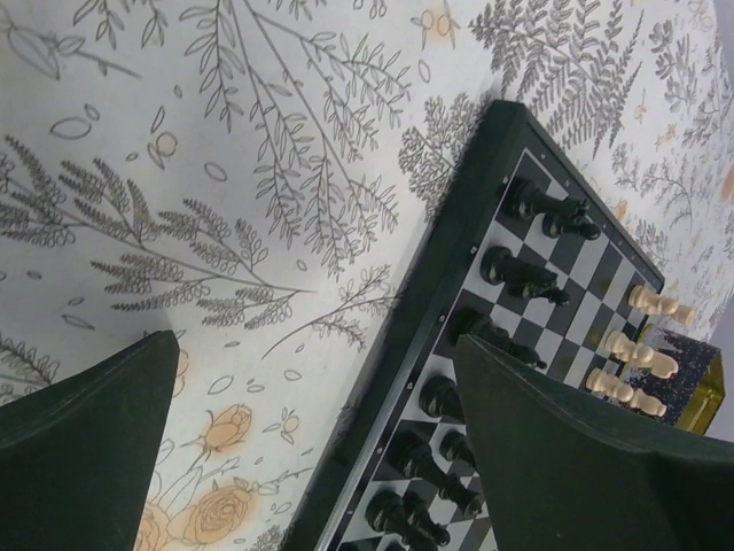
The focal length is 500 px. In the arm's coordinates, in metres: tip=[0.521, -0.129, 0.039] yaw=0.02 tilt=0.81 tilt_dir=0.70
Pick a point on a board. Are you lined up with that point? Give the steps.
Board: pixel (599, 266)
Where the gripper would land if it went straight down: (263, 309)
Offset right in the image ≈ 0.223 m
Offset up in the image ≈ -0.032 m (measured in the arm's xy plane; from this camera angle, the point appears above the landing spot)
Image right, in the arm's axes = (cos(yaw), sin(yaw)) = (cos(0.02), sin(0.02)) = (1.000, 0.020)
Image up, in the arm's axes = (-sin(yaw), cos(yaw)) = (-0.020, 1.000)
Move = offset right * image right + offset up * image up = 0.223 * (1.000, 0.020) + (-0.032) * (-0.020, 1.000) = (0.224, -0.028) m
Goal = tip + move = (0.521, -0.129) + (0.224, -0.028) = (0.745, -0.157) m
Distance to move = sqrt(0.224^2 + (-0.028)^2) = 0.226 m
Lined up (within 0.02 m)? 0.226 >= 0.02, so no
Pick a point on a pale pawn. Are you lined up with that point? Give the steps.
Pale pawn: pixel (602, 381)
Where the gripper would land if it went straight down: (263, 309)
Offset right in the image ≈ 0.259 m
Offset up in the image ≈ -0.126 m
Image right, in the arm's axes = (cos(yaw), sin(yaw)) = (cos(0.02), sin(0.02)) = (1.000, 0.020)
Image up, in the arm's axes = (-sin(yaw), cos(yaw)) = (-0.020, 1.000)
Move = offset right * image right + offset up * image up = 0.259 * (1.000, 0.020) + (-0.126) * (-0.020, 1.000) = (0.262, -0.121) m
Goal = tip + move = (0.521, -0.129) + (0.262, -0.121) = (0.783, -0.250) m
Distance to move = sqrt(0.262^2 + (-0.121)^2) = 0.289 m
Lined up (within 0.02 m)? 0.289 >= 0.02, so no
